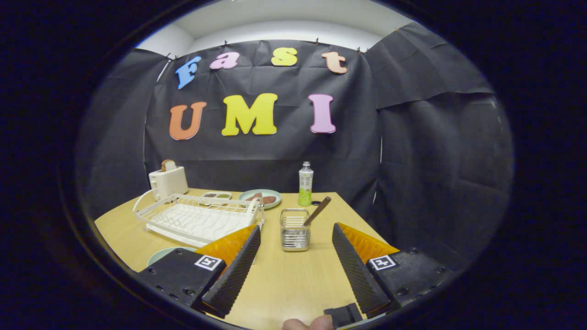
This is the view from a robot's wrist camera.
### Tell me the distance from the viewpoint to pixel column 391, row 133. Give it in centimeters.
82.3 cm or so.

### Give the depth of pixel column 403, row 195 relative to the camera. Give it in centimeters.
Close to 70.4 cm.

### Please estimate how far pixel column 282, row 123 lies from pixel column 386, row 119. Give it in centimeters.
About 72.7 cm apart.

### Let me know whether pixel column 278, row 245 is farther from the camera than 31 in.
no

